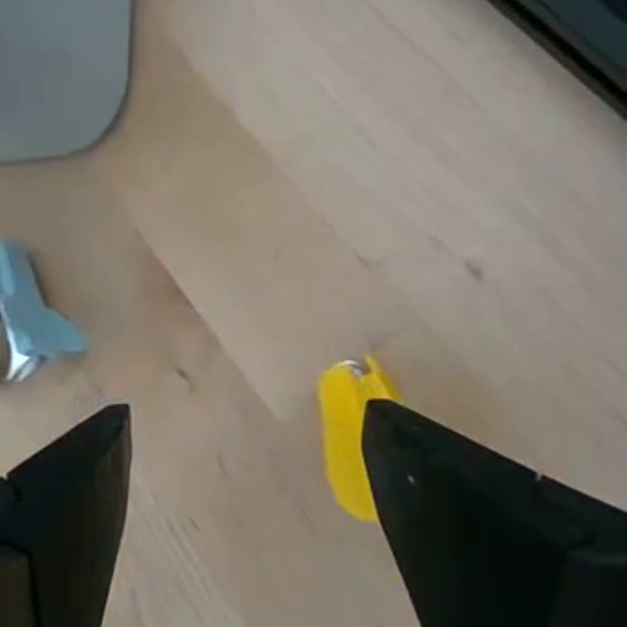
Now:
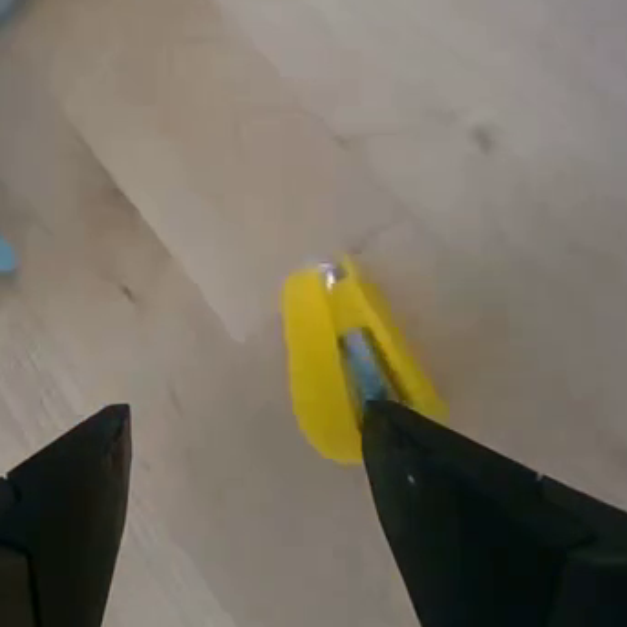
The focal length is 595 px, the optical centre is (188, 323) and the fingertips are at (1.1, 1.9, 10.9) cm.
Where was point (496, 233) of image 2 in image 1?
[487, 341]
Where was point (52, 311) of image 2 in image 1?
[113, 387]
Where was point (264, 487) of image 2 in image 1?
[298, 544]
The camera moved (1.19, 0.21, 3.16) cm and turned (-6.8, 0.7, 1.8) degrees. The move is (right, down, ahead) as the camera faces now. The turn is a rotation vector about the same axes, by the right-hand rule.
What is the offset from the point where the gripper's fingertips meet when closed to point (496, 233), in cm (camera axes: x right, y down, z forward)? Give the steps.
In image 1: (487, 341)
Lens distortion: small
With the camera's turn undone = (487, 341) rotated by (6.8, -0.7, -1.8) degrees = (479, 261)
Shift in y = 261 - 233 = 28 px
Pixels from centre = 261 - 323 = -62 px
Depth = (focal length × move down - pixels from centre × move ahead) / shift = (595 × 0.21 - (-62) × 3.16) / 28 = (124.95 - (-195.92)) / 28 = 320.87 / 28 = 11.5 cm
Right of the camera = (x - centre x) × depth / focal length = (496 - 188) × 11.5 / 595 = 6.0 cm
Down from the camera = (y - centre y) × depth / focal length = (233 - 323) × 11.5 / 595 = -1.7 cm
Offset = (right, down, depth) - fingertips = (6.0, -1.7, 11.5) - (1.1, 1.9, 10.9) = (4.9, -3.6, 0.6) cm
Between the fingers? no
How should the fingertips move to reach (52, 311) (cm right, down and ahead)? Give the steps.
In image 1: (113, 387)
Lens distortion: small
With the camera's turn undone = (113, 387) rotated by (6.8, -0.7, -1.8) degrees = (107, 319)
Shift in x = 107 - 52 = 55 px
Pixels from centre = 107 - 188 = -81 px
Depth = (focal length × move right - pixels from centre × move ahead) / shift = (595 × 1.19 - (-81) × 3.16) / 55 = (708.05 - (-255.96)) / 55 = 964.01 / 55 = 17.5 cm
Right of the camera = (x - centre x) × depth / focal length = (52 - 188) × 17.5 / 595 = -4.0 cm
Down from the camera = (y - centre y) × depth / focal length = (311 - 323) × 17.5 / 595 = -0.4 cm
Offset = (right, down, depth) - fingertips = (-4.0, -0.4, 17.5) - (1.1, 1.9, 10.9) = (-5.1, -2.3, 6.6) cm
Between the fingers? no
